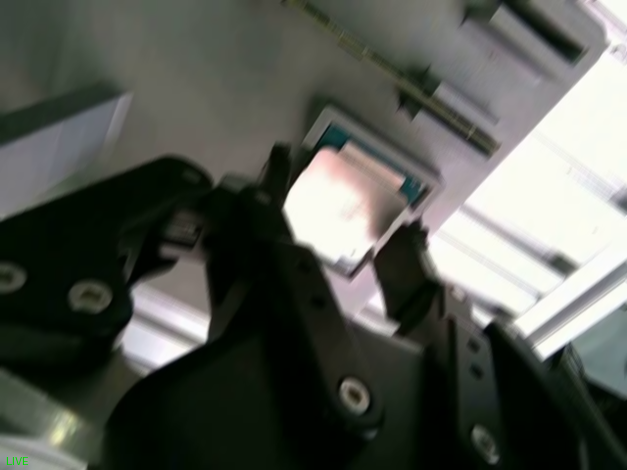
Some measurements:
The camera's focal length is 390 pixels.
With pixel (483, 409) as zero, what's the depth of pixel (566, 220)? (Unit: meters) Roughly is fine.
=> Pixel (566, 220) is farther by 0.11 m.
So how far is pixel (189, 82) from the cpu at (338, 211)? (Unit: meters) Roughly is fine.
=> It's about 0.08 m.
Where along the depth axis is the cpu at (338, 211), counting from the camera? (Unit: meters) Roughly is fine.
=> That's 0.16 m.
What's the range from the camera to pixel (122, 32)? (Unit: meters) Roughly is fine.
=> The depth is 0.14 m.
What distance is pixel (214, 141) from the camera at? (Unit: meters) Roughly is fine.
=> About 0.16 m from the camera.
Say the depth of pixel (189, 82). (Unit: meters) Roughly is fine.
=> It's roughly 0.15 m from the lens.
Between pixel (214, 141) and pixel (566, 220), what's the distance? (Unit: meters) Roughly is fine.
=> Best guess: 0.16 m.
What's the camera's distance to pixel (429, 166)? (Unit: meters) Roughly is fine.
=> Close to 0.16 m.
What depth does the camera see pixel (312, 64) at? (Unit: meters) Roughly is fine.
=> It's roughly 0.15 m from the lens.
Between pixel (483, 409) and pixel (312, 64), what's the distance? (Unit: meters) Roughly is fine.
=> Around 0.13 m, point to point.
